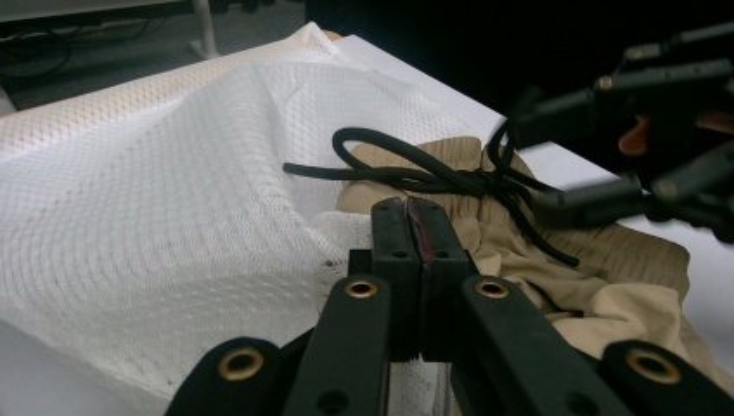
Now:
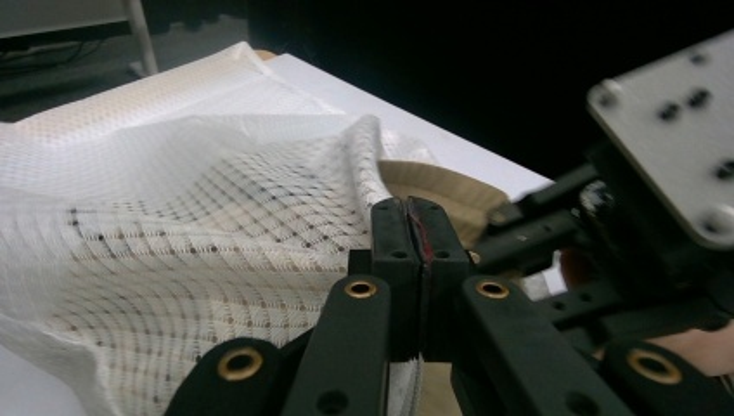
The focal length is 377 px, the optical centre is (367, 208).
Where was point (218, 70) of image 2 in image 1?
[287, 47]
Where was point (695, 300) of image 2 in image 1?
moved
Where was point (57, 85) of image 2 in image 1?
[124, 60]
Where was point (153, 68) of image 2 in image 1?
[211, 47]
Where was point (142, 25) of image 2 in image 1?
[205, 4]
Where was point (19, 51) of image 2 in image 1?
[94, 26]
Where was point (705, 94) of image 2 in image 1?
moved
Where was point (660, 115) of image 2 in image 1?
moved
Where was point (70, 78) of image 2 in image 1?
[135, 54]
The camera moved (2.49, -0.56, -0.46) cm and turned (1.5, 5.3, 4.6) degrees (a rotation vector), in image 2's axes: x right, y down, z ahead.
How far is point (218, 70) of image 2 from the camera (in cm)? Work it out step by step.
In image 1: (287, 47)
Lens distortion: small
Corrected for the turn = (287, 47) rotated by (-1.5, -5.3, -4.6) degrees = (238, 63)
Disparity in x = 238 - 218 = 20 px
Pixels from centre = 238 - 367 = -129 px
Depth = (focal length · move right - pixels from centre · move ahead) / disparity = (377 · 2.49 - (-129) · (-0.46)) / 20 = (938.73 - 59.34) / 20 = 879.39 / 20 = 44.0 cm
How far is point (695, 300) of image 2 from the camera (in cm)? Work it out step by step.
In image 1: it moved, so can't triangulate
Depth by eye ≈ 12.9 cm
